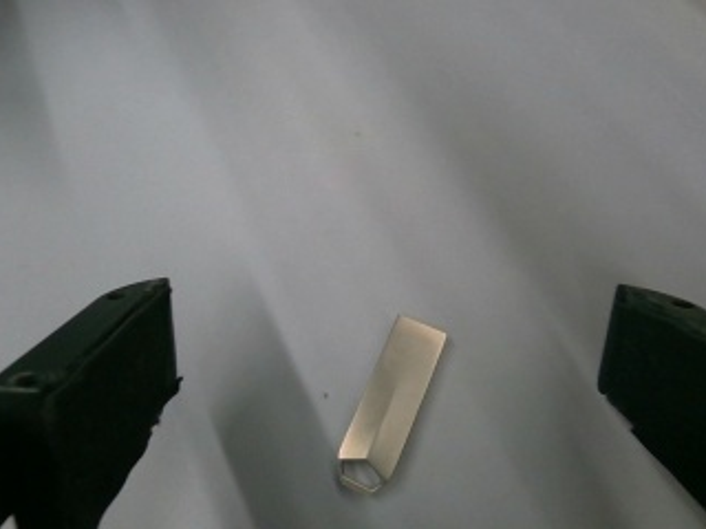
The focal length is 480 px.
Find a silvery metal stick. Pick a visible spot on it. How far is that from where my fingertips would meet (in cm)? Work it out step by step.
Where the fingertips would meet: at (376, 292), depth ≈ 11.2 cm
Silvery metal stick: at (396, 402), depth ≈ 10.5 cm
Forward = object depth - fingertip depth = 10.5 - 11.2 = -0.7 cm
Right of the fingertips ≈ 0.4 cm
Down from the fingertips ≈ 2.4 cm
Straight-line distance = √(forward² + right² + down²) = √((-0.7)² + 0.4² + 2.4²) = 2.5 cm
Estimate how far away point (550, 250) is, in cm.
11.8
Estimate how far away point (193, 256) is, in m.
0.13
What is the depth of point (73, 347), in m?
0.06
